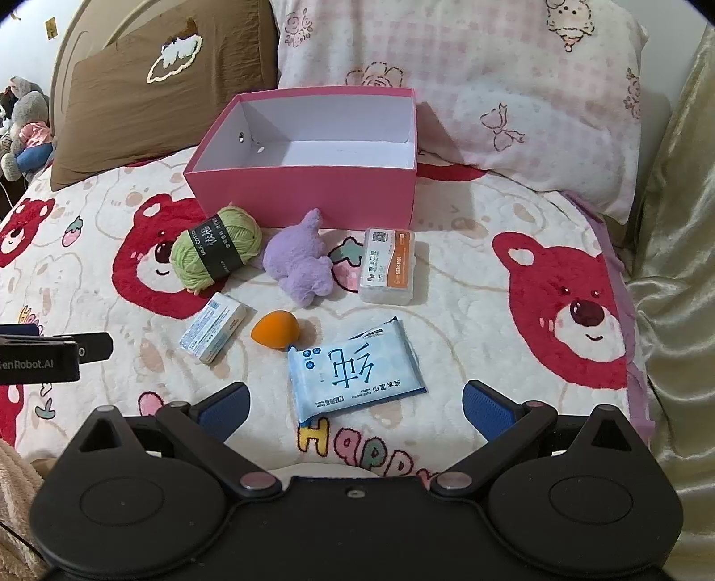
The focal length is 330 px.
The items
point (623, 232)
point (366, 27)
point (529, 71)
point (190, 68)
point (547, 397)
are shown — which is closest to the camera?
point (547, 397)

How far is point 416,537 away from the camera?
0.04 metres

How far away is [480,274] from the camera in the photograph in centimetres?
37.5

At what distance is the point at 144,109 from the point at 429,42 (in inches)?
21.03

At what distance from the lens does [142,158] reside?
1.729ft

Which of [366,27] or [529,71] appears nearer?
[529,71]

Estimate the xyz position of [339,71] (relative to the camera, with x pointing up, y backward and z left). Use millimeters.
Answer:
(374, -426, 23)

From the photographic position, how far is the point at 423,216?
0.42 meters

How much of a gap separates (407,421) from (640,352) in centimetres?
32.3

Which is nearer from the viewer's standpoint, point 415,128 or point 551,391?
point 551,391

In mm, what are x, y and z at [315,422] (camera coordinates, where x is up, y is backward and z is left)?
(-107, -303, 37)

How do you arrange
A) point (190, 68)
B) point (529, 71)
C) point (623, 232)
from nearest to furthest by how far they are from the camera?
point (529, 71)
point (190, 68)
point (623, 232)

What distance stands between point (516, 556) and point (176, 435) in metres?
0.08

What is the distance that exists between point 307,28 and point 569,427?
1.892ft

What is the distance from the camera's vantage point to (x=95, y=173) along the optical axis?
538 millimetres

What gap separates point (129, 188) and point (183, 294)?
32.4cm

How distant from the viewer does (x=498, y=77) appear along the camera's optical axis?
0.37 metres

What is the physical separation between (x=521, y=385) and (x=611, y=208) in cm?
36.2

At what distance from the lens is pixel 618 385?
28.7cm

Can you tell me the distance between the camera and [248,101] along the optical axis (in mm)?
438

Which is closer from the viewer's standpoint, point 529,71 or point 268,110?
point 529,71

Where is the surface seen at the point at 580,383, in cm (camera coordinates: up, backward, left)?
(-8.1, -29.8, -24.7)

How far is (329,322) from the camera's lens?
358 millimetres
